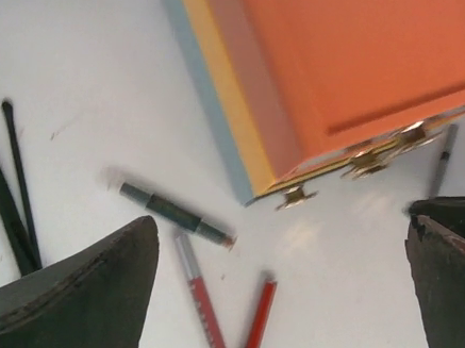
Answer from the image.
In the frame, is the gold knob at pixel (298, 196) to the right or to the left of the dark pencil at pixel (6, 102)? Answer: right
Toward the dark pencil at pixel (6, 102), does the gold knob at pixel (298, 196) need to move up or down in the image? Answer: up
